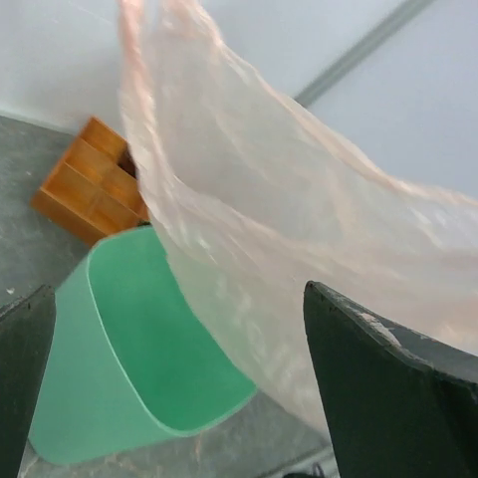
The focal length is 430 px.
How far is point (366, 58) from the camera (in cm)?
92.9
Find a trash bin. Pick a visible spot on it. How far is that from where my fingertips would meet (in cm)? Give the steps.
Where the fingertips would meet: at (177, 294), depth ≈ 14.9 cm
Trash bin: at (116, 398), depth ≈ 37.6 cm
Forward = object depth − fingertip depth = 37.6 − 14.9 = 22.7 cm
Right of the fingertips ≈ -5.7 cm
Down from the fingertips ≈ 12.0 cm
Total distance = √(forward² + right² + down²) = √(22.7² + (-5.7)² + 12.0²) = 26.3 cm
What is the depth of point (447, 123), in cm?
80.1
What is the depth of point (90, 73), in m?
0.793
